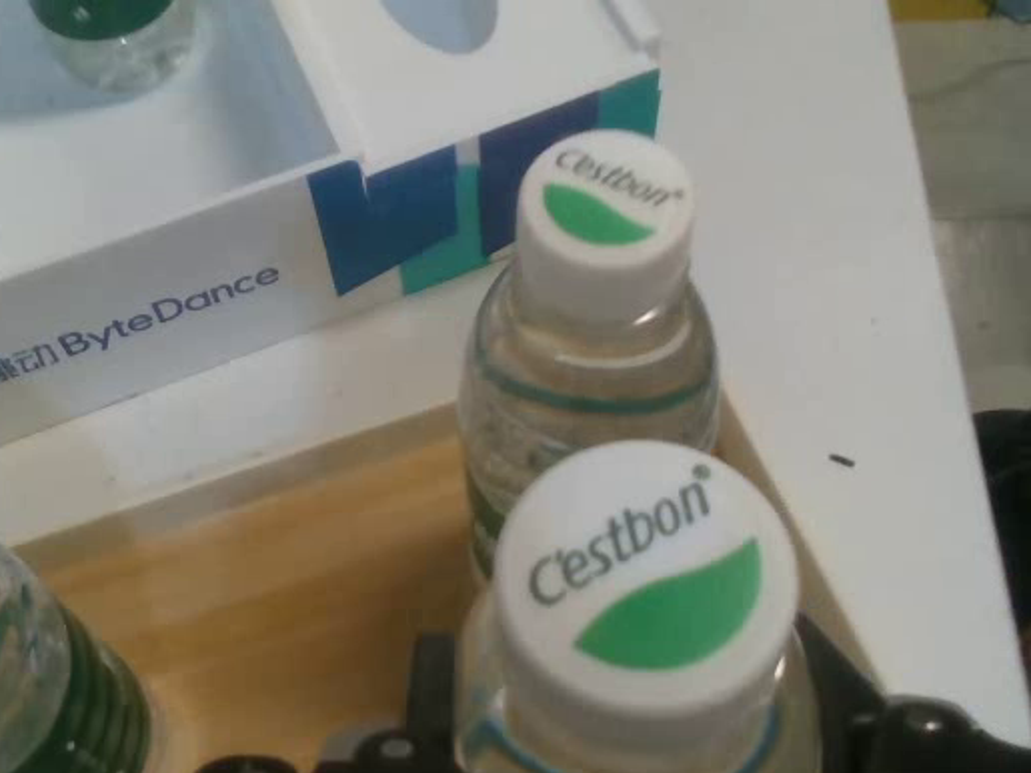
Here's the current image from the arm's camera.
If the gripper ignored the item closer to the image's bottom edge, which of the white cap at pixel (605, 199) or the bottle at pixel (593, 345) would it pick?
The white cap.
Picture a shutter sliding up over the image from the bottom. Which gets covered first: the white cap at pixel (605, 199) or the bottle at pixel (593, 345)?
The bottle.
